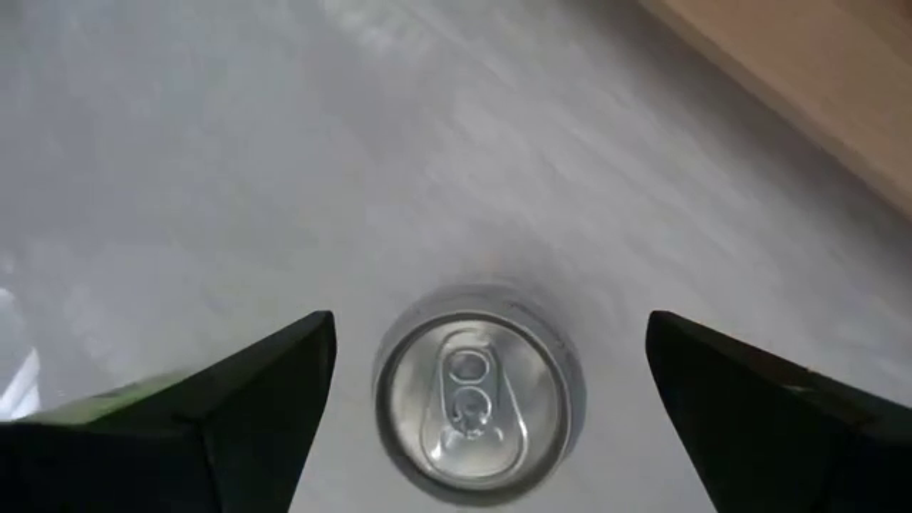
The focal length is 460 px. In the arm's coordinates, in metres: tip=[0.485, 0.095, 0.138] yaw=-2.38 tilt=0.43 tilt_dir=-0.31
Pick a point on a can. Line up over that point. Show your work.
Can: at (479, 394)
Going straight down, the gripper lands at: (509, 325)
Offset right in the image ≈ -0.008 m
Offset up in the image ≈ -0.019 m
Image right, in the arm's axes = (cos(yaw), sin(yaw)) = (cos(-2.38), sin(-2.38)) = (-0.724, -0.690)
Image up, in the arm's axes = (-sin(yaw), cos(yaw)) = (0.690, -0.724)
Move = offset right · image right + offset up · image up = -0.008 · (-0.724, -0.690) + (-0.019) · (0.690, -0.724) = (-0.007, 0.019) m
Goal = tip + move = (0.485, 0.095) + (-0.007, 0.019) = (0.478, 0.114) m
Distance to move = √((-0.007)² + 0.019²) = 0.02025 m
Lined up to begin with (within 0.02 m)? 0.02025 ≥ 0.02, so no
